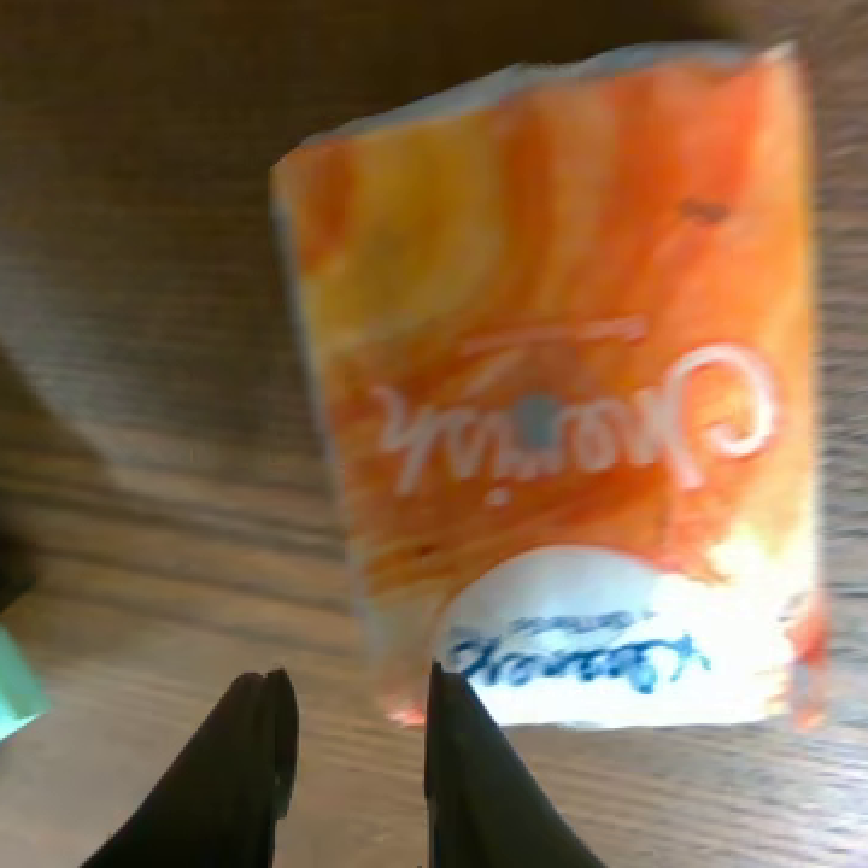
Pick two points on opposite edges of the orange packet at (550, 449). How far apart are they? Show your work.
Actual size ≈ 8.7 cm
Opposite edges: (540, 67), (558, 725)
Apparent size = √((558 − 540)² + (725 − 67)²) = 658 px
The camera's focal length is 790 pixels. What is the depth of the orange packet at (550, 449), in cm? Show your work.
Distance = focal length × actual size / apparent size = 790 × 8.7 / 658 = 10.4 cm
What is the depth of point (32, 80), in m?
0.12
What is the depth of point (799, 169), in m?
0.09
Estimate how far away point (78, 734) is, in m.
0.16
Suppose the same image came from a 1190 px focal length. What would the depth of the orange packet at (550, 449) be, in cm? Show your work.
Distance = focal length × actual size / apparent size = 1190 × 8.7 / 658 = 15.7 cm
